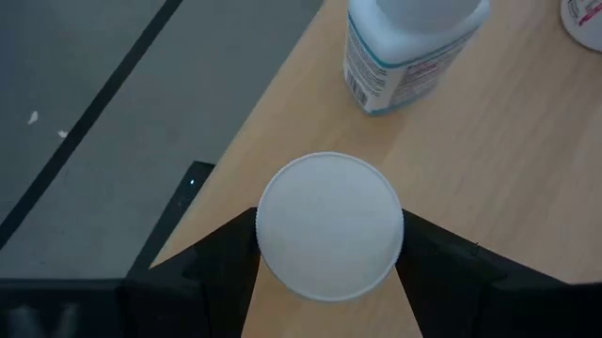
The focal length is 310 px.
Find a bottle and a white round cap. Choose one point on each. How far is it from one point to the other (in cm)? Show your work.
Bottle: pixel (408, 34), depth ≈ 10.9 cm
White round cap: pixel (329, 224), depth ≈ 9.0 cm
Difference in the image plane ≈ 7.2 cm
Depth difference = 10.9 - 9.0 = 1.9 cm
Distance = sqrt(difference in the image plane^2 + depth difference^2) = sqrt(7.2^2 + 1.9^2) = 7.4 cm
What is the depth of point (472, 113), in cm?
16.0
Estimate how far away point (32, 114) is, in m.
1.045
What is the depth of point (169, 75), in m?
1.046
